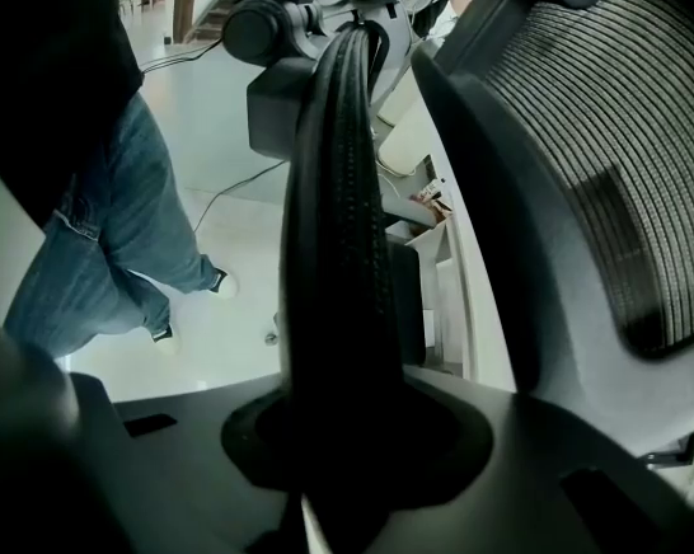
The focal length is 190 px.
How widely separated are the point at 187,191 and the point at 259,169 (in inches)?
13.82

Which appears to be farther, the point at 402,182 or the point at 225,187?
the point at 402,182

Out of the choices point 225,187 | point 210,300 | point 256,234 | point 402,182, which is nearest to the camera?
point 225,187

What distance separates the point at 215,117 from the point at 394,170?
1.134m

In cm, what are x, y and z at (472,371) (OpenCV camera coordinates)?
(40.2, 31.1, 51.7)

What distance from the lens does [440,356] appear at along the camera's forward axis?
0.948 metres

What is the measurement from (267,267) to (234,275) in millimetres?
182

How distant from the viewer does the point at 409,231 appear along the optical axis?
1116mm

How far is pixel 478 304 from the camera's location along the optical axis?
0.545 metres

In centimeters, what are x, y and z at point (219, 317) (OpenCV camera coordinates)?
(-64.7, 20.4, 86.8)

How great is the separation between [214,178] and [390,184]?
1.007 m

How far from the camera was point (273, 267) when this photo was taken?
40.99 inches

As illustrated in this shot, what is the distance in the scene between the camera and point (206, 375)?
771 mm

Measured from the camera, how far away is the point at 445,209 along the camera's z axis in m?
0.940

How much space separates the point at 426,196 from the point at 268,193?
95.6cm

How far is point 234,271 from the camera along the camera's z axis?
0.949m

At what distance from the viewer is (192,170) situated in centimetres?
66.6

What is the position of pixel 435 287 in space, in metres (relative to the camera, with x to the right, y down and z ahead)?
(0.517, 0.065, 1.057)

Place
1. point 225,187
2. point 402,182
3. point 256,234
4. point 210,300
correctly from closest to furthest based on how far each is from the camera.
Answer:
1. point 225,187
2. point 210,300
3. point 256,234
4. point 402,182

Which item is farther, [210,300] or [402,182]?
[402,182]

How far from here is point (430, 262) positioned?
108.8 cm

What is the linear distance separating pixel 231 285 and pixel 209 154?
0.651 meters

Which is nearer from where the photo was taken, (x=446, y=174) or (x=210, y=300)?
(x=210, y=300)
